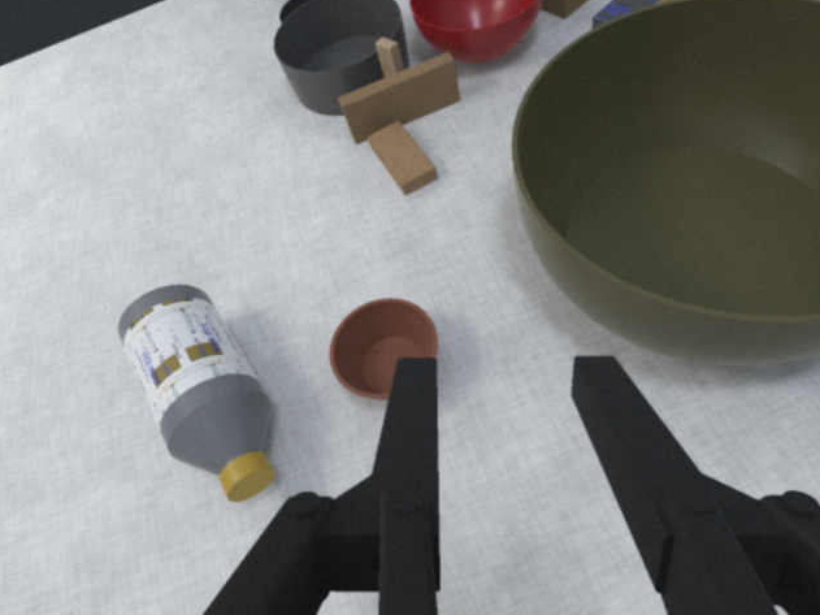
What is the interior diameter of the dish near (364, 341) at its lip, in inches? 3
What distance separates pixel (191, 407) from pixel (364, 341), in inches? 5
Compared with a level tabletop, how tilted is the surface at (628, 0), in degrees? 0
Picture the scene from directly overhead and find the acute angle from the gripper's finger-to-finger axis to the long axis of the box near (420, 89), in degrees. 21
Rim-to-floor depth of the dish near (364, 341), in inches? 1
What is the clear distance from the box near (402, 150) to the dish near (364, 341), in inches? 5
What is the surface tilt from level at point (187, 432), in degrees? 41
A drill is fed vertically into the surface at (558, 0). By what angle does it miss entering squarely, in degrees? 90
